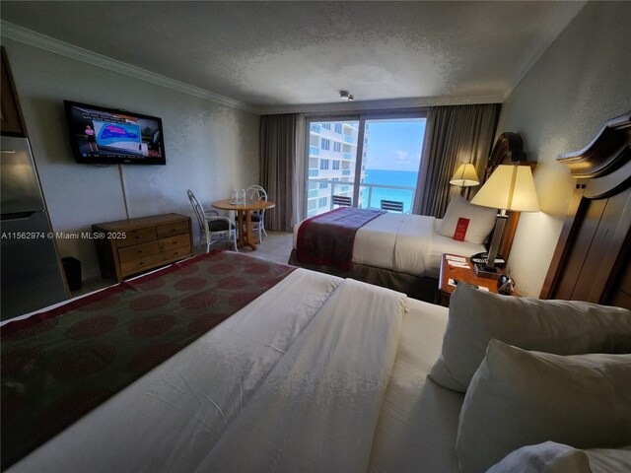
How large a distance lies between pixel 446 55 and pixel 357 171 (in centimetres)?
230

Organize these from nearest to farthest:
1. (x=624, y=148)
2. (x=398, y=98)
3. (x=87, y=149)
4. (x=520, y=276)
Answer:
(x=624, y=148), (x=520, y=276), (x=87, y=149), (x=398, y=98)

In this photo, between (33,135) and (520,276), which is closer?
(520,276)

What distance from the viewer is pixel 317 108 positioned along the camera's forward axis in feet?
14.1

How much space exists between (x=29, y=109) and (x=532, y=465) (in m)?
3.78

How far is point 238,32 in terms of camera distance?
6.62ft

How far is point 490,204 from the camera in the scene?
59.4 inches

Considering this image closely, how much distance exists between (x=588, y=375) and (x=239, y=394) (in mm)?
882

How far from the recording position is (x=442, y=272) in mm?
1701

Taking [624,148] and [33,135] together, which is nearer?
[624,148]

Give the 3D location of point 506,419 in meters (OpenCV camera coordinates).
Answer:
(0.39, 0.38, 0.51)

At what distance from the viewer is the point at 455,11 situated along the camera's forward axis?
5.42ft

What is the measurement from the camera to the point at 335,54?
2.36 meters

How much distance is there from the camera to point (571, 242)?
43.3 inches

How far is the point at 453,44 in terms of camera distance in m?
2.09

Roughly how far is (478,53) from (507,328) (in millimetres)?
2599

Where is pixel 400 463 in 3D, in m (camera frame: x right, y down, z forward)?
(0.21, 0.57, 0.62)

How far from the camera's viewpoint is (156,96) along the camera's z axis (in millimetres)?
3162

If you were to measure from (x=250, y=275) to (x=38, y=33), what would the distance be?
2.89 meters

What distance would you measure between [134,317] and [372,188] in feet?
14.0

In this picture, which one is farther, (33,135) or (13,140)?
(33,135)

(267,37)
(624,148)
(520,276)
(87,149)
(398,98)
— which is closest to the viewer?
(624,148)

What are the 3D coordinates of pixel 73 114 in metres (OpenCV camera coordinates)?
(-2.38, -1.20, 2.43)
